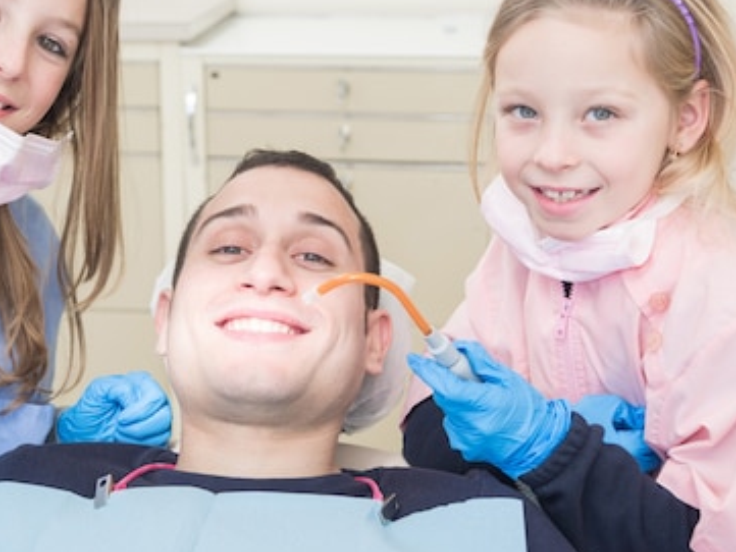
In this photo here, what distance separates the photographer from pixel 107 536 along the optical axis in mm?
1391

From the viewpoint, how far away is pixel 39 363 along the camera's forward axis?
1766mm

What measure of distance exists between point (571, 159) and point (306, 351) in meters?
0.35

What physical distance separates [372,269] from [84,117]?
0.42m

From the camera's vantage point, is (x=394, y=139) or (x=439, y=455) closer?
(x=439, y=455)

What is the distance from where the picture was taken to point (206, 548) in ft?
4.50

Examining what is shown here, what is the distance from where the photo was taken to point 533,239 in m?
1.70

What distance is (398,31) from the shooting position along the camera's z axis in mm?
3519

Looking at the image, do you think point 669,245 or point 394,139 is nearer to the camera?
point 669,245

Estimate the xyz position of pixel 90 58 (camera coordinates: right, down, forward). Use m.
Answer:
(-0.34, -0.27, 1.80)

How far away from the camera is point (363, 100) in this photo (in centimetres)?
319

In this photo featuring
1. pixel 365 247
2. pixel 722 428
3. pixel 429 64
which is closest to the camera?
pixel 722 428

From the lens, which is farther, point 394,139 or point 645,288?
point 394,139

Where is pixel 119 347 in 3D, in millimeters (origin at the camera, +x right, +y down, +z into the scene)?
(-568, 163, 3349)

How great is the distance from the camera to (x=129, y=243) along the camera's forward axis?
327cm

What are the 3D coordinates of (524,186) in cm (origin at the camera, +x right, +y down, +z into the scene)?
(17, -10, 163)

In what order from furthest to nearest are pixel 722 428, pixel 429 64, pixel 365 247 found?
pixel 429 64
pixel 365 247
pixel 722 428

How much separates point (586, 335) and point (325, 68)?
161 cm

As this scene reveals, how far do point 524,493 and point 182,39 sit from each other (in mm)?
1845

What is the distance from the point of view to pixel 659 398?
61.7 inches

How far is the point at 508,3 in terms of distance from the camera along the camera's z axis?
1.67 metres

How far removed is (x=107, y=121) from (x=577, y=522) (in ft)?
2.57

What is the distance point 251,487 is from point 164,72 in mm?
1822
